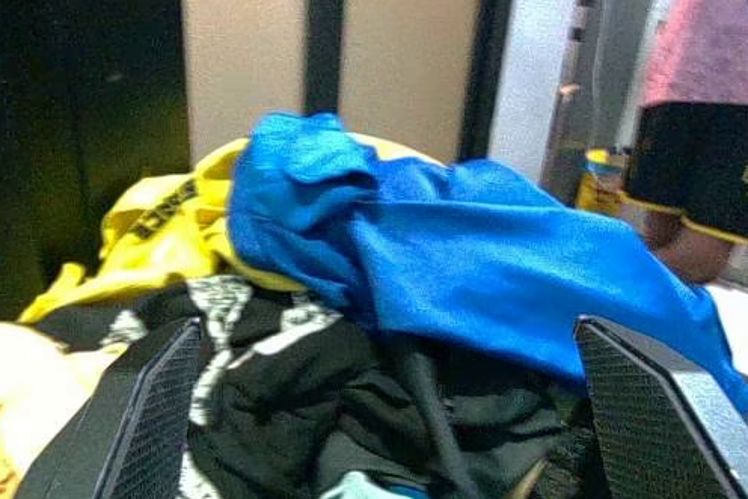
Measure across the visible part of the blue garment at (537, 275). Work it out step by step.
Real span ≈ 27.6 cm
Opposite edges: (232, 188), (722, 328)
Span in pixels = √((722 − 232)² + (328 − 188)²) = 510 px
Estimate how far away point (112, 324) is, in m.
0.35
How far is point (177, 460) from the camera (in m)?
0.09
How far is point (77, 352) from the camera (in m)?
0.34
